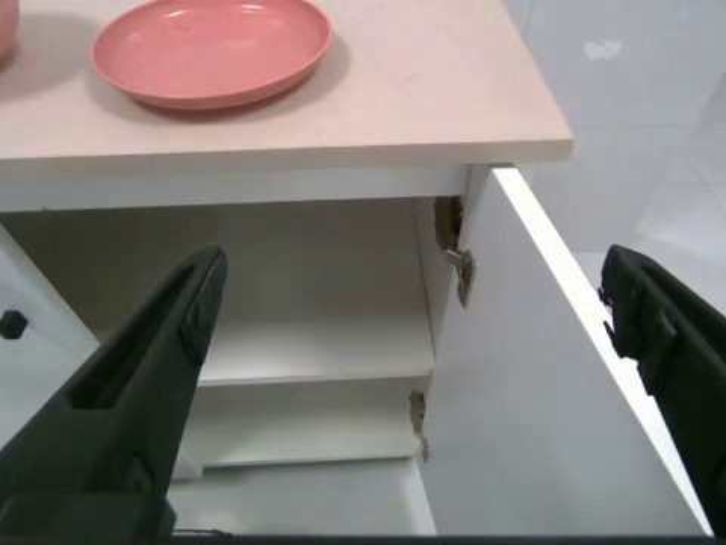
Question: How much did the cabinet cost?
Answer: The photo doesn't show the cabinet's price, so I can't tell.

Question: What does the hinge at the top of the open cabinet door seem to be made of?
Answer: It seems to be made of metal.

Question: So how far away from us is the spot at (431, 158) in this picture, in inches?
Answer: Depth: 11.5 in.

Question: Estimate the distance between the camera and the plate at (210, 49). Give it in inches.
Answer: About 14.5 in.

Question: Depth to the spot at (381, 71), please. Give it in inches.
Answer: The depth is 13.5 in.

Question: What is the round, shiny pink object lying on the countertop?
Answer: A plate

